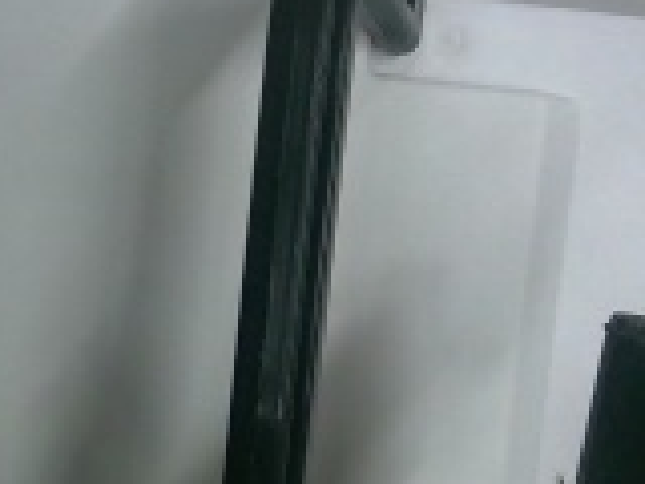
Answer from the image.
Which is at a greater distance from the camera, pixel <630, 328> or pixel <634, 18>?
Pixel <634, 18> is farther.
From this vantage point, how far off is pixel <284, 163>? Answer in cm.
It's 10 cm away.
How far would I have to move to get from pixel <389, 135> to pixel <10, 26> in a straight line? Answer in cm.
Around 7 cm, point to point.
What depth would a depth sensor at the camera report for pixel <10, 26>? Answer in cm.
15 cm, roughly.
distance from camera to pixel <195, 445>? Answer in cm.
Maybe 15 cm.
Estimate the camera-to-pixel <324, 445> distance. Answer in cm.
The camera is 15 cm from pixel <324, 445>.
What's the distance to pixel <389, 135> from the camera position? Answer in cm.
The depth is 15 cm.
